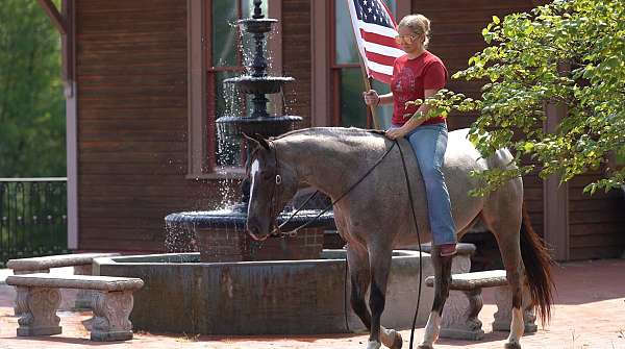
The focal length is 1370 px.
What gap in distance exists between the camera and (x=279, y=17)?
727 inches

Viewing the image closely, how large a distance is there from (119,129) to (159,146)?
80 centimetres

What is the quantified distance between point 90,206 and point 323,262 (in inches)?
374

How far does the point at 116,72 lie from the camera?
65.2ft

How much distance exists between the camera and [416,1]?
1773cm

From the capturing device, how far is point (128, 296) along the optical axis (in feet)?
36.1

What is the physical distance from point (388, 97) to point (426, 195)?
88 cm

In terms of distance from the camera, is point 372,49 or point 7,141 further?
point 7,141

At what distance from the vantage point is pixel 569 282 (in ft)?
50.7

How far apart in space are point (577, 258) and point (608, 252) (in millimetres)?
690

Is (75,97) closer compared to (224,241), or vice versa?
(224,241)

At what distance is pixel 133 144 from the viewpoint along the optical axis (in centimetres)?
1975

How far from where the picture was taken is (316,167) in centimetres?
904

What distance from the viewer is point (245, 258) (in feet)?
39.8

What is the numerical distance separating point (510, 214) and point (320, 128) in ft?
5.67

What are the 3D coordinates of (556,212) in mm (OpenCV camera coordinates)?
(3079, 473, 17297)

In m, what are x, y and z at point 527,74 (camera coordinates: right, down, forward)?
(1.22, -0.56, 7.75)

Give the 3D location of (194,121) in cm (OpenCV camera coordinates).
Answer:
(-164, -74, 1905)

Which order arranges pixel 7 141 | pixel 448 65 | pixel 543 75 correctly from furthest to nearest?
pixel 7 141, pixel 448 65, pixel 543 75

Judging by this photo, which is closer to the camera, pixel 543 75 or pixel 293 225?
pixel 543 75

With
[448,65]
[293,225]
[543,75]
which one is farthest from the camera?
[448,65]

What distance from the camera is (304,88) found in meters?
18.5

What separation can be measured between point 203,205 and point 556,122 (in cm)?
505
